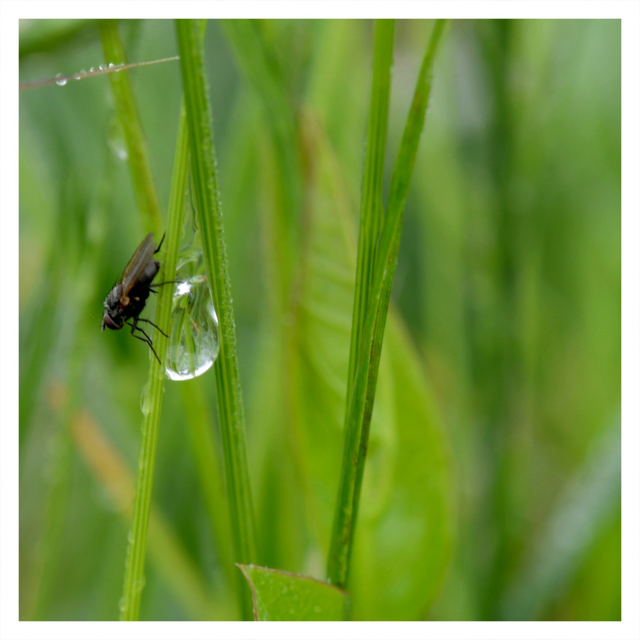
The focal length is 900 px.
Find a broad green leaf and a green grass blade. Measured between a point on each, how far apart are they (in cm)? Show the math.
Broad green leaf: at (394, 424), depth ≈ 6.5 cm
Green grass blade: at (221, 293), depth ≈ 5.0 cm
Gap across the image ≈ 1.4 cm
Depth gap = 6.5 − 5.0 = 1.5 cm
Straight-line distance = √(gap across the image² + depth gap²) = √(1.4² + 1.5²) = 2.1 cm
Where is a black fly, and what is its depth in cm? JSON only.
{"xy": [134, 291], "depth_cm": 5.9}
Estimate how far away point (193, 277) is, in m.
0.055
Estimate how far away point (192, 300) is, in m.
0.055
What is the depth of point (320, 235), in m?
0.064
